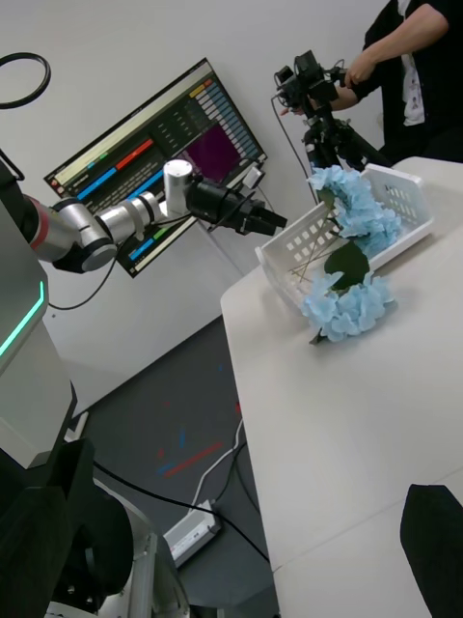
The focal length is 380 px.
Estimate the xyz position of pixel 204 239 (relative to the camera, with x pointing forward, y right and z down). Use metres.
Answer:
(2.637, -0.157, -0.489)

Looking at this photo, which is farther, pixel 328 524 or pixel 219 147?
pixel 219 147

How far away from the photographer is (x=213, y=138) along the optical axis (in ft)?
7.055

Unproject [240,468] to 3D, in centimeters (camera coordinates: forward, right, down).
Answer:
(168.7, 6.3, 70.7)

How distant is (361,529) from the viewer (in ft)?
1.512

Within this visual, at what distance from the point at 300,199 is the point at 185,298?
3.552 feet

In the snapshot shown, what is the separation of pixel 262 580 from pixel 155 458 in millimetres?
1019

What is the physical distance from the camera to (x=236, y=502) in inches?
61.41

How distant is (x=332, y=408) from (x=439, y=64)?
1440 mm

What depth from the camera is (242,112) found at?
231.8 centimetres

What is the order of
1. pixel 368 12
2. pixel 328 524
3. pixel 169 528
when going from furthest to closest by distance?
pixel 368 12 → pixel 169 528 → pixel 328 524

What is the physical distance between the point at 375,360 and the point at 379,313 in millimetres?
96

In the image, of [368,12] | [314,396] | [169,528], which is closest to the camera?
[314,396]

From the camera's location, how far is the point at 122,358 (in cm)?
298.7

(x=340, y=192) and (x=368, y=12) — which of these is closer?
(x=340, y=192)

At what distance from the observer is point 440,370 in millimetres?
550

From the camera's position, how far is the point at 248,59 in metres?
2.199

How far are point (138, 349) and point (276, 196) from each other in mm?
1540

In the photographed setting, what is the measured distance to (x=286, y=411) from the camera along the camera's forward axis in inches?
27.11

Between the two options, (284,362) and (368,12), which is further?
(368,12)

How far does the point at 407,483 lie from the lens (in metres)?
0.465

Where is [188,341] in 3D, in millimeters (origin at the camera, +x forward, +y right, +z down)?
(2974, -297, 242)

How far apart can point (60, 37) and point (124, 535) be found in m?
2.464
